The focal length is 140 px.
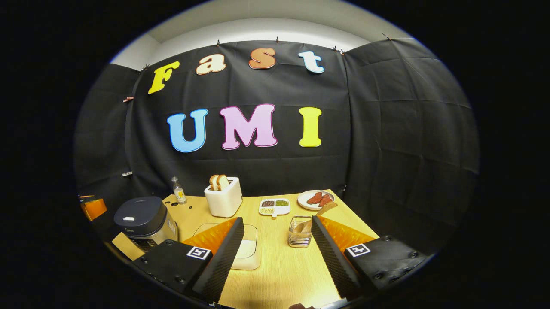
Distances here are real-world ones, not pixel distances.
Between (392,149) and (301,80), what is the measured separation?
84.2 cm

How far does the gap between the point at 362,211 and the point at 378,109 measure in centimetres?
88.6

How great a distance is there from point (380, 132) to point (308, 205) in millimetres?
745

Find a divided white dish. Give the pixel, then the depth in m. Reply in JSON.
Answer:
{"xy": [275, 207], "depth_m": 0.664}

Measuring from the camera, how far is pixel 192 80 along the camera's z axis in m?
0.69

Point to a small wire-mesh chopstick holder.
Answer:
(299, 231)

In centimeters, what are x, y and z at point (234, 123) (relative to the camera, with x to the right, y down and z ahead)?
(-25.7, -24.2, 81.2)

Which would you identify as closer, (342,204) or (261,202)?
(342,204)

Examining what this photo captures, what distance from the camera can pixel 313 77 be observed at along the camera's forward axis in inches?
34.53

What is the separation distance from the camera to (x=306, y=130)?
3.029 ft

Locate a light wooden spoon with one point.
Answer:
(315, 214)

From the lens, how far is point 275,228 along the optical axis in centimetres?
49.9

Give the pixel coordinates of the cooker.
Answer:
(144, 221)

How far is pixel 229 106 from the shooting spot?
0.79 meters

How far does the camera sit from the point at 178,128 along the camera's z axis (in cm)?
73.6

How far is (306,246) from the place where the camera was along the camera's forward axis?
36.3 cm

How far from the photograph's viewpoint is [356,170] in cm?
96.2

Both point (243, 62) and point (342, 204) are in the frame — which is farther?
point (243, 62)

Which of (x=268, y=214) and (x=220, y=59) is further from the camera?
(x=220, y=59)

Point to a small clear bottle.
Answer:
[177,191]

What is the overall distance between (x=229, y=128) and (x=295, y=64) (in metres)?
0.75

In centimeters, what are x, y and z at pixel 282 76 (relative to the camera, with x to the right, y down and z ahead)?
(4.8, -65.6, 83.0)
